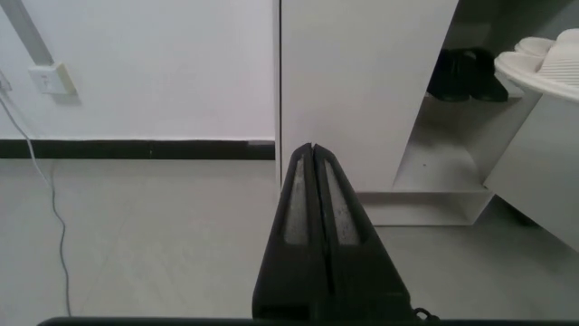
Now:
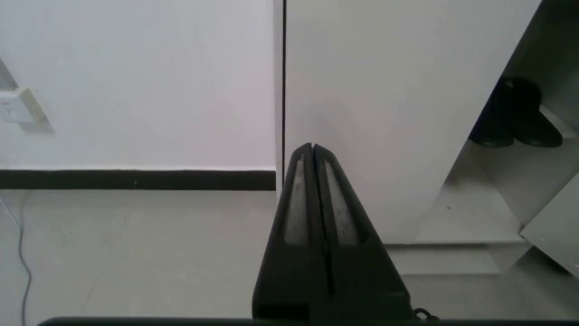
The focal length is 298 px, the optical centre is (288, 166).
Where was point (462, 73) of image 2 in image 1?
[415, 33]
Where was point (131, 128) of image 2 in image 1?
[149, 100]
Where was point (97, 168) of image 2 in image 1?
[117, 139]
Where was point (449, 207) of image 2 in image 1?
[424, 164]
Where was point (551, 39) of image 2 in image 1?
[503, 17]
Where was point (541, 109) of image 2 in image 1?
[496, 75]
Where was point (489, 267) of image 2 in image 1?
[461, 218]
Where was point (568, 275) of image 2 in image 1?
[532, 224]
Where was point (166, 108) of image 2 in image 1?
[180, 81]
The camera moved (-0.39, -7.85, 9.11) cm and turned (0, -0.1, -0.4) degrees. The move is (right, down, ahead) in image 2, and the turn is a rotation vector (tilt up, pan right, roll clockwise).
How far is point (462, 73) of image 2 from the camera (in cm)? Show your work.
Same point in image 1: (415, 33)
Lens distortion: small
Corrected for the turn = (415, 33) rotated by (0, 0.1, 0.4) degrees = (417, 34)
Parallax in x = 417 - 462 = -45 px
Pixels from centre = 417 - 288 = 129 px
Depth = (focal length · move right - pixels from centre · move ahead) / parallax = (298 · (-0.39) - 129 · 9.11) / (-45) = (-116.22 - 1175.19) / (-45) = -1291.41 / (-45) = 28.7 cm
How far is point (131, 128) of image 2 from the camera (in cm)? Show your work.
Same point in image 1: (149, 100)
Lens distortion: small
Corrected for the turn = (149, 100) rotated by (0, 0.1, 0.4) degrees = (150, 99)
Parallax in y = 99 - 128 = -29 px
Pixels from centre = 99 - 166 = -67 px
Depth = (focal length · move down - pixels from centre · move ahead) / parallax = (298 · (-7.85) - (-67) · 9.11) / (-29) = (-2339.3 - (-610.37)) / (-29) = -1728.93 / (-29) = 59.6 cm
